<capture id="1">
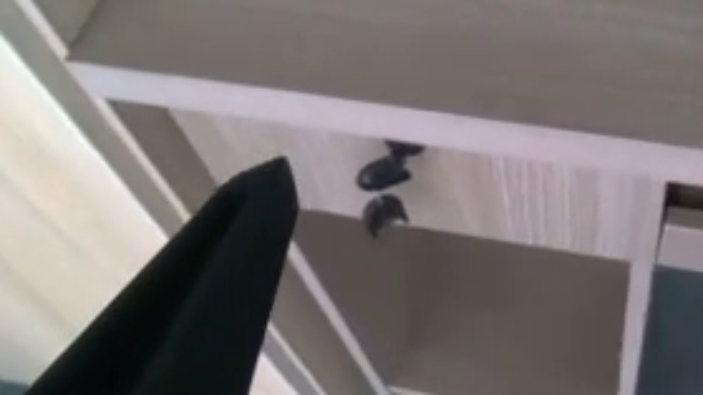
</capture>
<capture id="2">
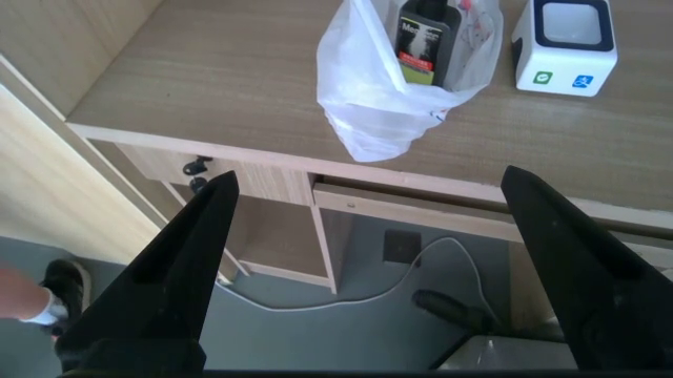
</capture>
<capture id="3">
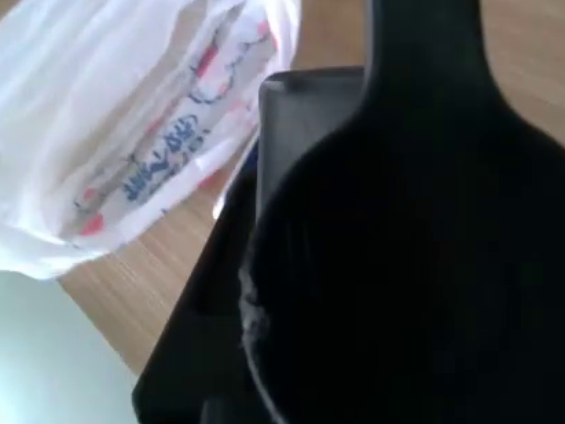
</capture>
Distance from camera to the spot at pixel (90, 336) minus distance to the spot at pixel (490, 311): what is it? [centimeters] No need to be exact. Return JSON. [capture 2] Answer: {"value_cm": -90}
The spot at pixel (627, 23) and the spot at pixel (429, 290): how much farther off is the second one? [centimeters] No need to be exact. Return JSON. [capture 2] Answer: {"value_cm": 50}
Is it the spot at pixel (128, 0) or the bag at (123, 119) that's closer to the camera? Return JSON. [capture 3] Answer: {"value": "spot at pixel (128, 0)"}
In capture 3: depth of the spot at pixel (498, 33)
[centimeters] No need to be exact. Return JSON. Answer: {"value_cm": 34}
